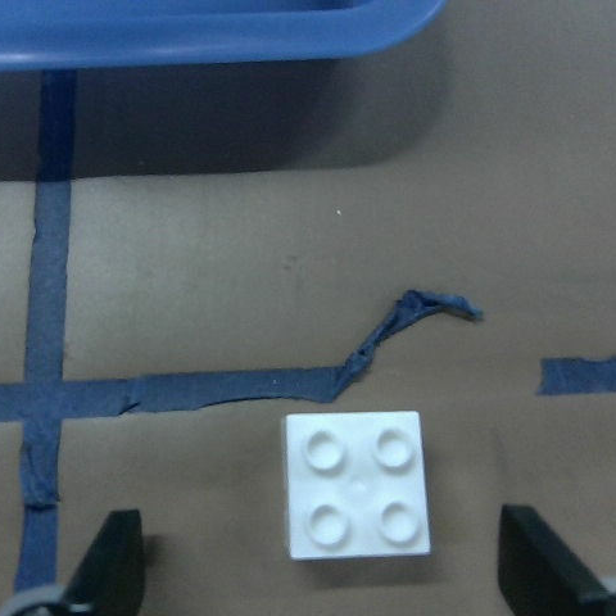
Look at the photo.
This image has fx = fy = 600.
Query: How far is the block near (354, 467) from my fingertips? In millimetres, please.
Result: about 29 millimetres
